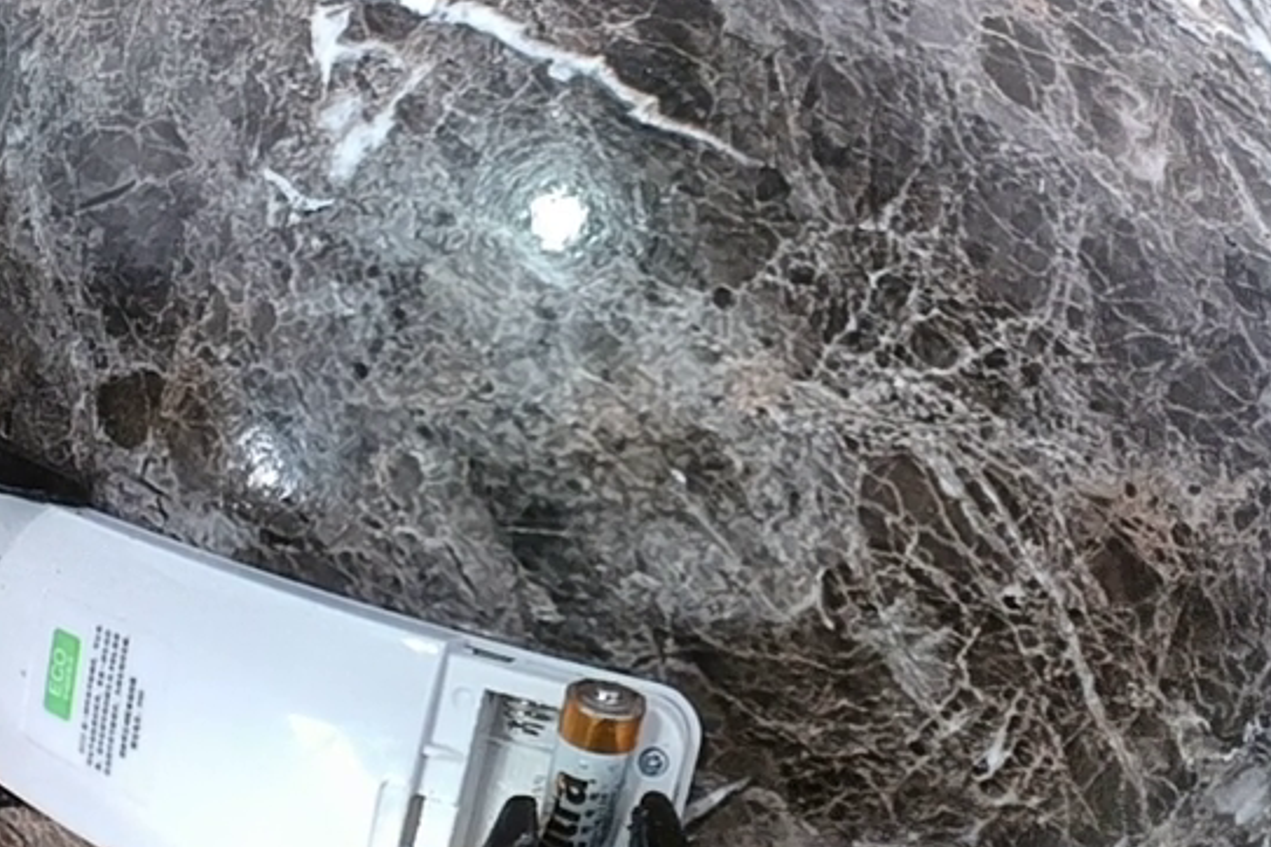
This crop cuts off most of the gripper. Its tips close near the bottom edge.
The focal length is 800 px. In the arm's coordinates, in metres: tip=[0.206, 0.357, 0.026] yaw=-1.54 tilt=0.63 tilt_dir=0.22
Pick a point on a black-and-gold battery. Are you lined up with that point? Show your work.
Black-and-gold battery: pixel (588, 775)
Where the gripper would land if lowered straight down: (587, 827)
Gap right in the image ≈ 0.000 m
Gap up in the image ≈ 0.008 m
Image right, in the arm's axes = (cos(yaw), sin(yaw)) = (cos(-1.54), sin(-1.54)) = (0.031, -1.000)
Image up, in the arm's axes = (-sin(yaw), cos(yaw)) = (1.000, 0.031)
Move = gap right × image right + gap up × image up = 0.000 × (0.031, -1.000) + 0.008 × (1.000, 0.031) = (0.008, 0.000) m
New position = tip + move = (0.206, 0.357) + (0.008, 0.000) = (0.214, 0.357) m
Length of the move = √(0.008² + 0.000²) = 0.008 m
Lined up (within 0.02 m)? 0.008 < 0.02, so yes
